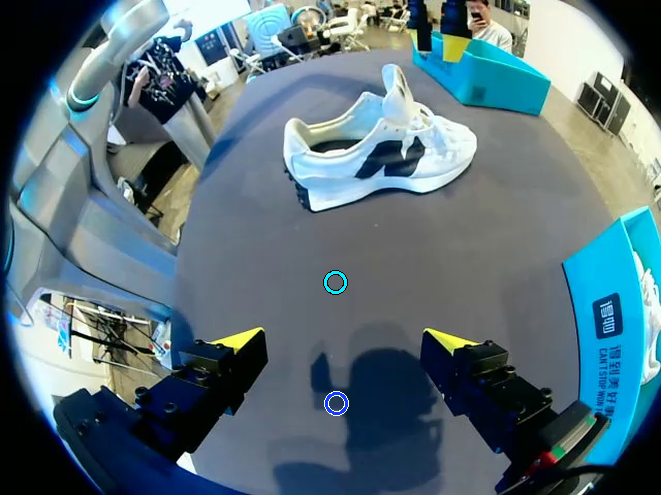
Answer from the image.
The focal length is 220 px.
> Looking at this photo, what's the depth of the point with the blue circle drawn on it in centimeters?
About 20.2 centimeters.
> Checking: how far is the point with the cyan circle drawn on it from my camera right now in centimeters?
About 25.8 centimeters.
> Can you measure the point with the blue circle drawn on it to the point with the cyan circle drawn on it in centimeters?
About 14.5 centimeters.
